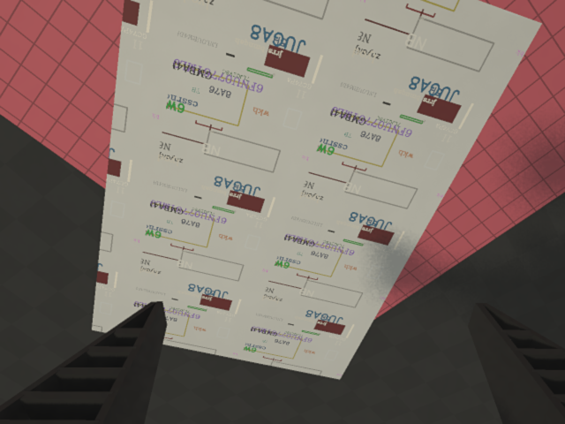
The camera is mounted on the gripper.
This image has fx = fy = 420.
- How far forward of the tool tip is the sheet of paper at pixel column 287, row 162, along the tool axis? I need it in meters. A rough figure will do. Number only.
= 0.15
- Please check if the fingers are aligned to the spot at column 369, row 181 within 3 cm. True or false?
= false
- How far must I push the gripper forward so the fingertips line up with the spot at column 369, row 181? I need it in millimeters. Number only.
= 151
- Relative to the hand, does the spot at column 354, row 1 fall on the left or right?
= right
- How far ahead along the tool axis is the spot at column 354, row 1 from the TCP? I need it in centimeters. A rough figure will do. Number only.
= 15
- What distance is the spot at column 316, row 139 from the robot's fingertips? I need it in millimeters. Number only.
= 151
